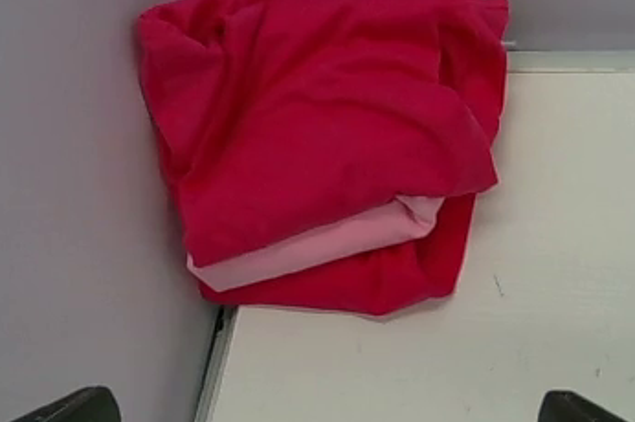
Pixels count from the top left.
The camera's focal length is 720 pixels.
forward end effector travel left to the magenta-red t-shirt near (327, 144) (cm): 29
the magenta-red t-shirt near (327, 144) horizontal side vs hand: left
